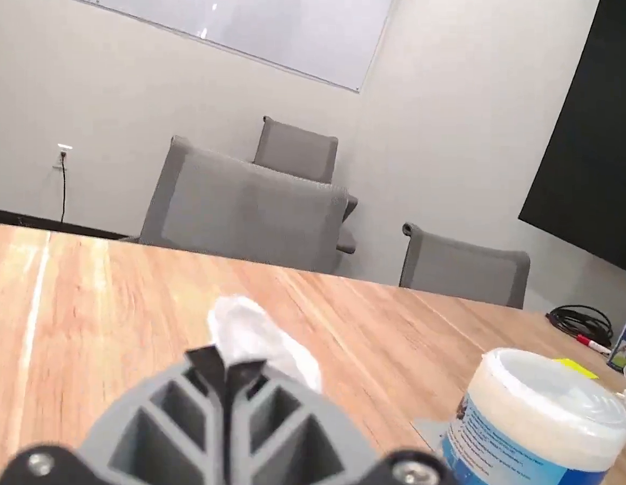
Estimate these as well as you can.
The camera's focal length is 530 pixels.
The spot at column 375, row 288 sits 1214 millimeters from the camera.
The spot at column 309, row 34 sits 2754 millimeters from the camera.
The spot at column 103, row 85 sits 2444 millimeters from the camera.
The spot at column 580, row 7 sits 1783 millimeters from the camera.
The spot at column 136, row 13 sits 2382 millimeters from the camera.
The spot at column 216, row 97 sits 2687 millimeters from the camera.
